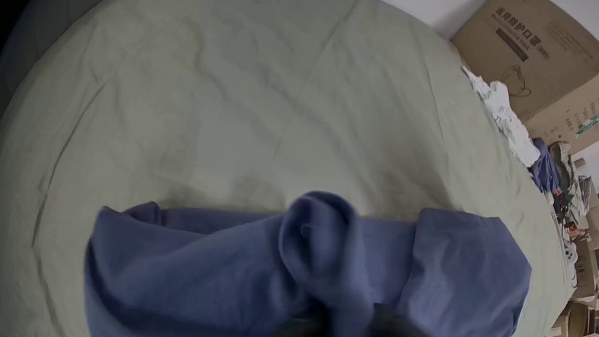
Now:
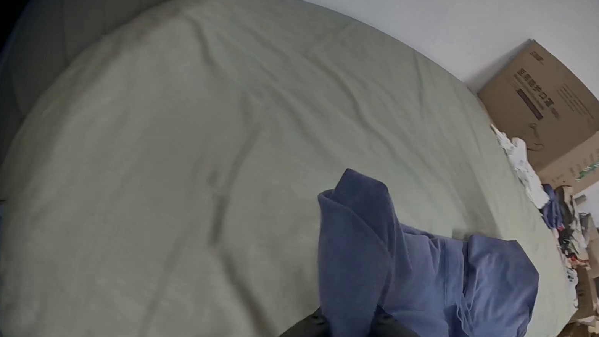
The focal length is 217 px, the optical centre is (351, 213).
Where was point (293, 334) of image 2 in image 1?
on the gripper
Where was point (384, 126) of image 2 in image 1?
[232, 61]
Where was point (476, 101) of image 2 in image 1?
[447, 47]
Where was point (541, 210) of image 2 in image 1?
[530, 169]
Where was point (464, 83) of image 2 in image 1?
[432, 29]
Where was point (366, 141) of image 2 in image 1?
[189, 86]
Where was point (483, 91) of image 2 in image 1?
[456, 35]
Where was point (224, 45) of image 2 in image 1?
[103, 36]
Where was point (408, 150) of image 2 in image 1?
[260, 84]
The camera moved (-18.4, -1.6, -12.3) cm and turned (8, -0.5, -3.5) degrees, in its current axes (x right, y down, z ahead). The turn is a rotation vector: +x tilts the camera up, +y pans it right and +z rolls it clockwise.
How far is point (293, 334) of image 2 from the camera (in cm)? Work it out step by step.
In image 1: it moves with the camera, so can't triangulate
Depth ≈ 8.0 cm
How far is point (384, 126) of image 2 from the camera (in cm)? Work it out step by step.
In image 1: (232, 61)
Lens distortion: too large to triangulate
Depth ≈ 34.0 cm
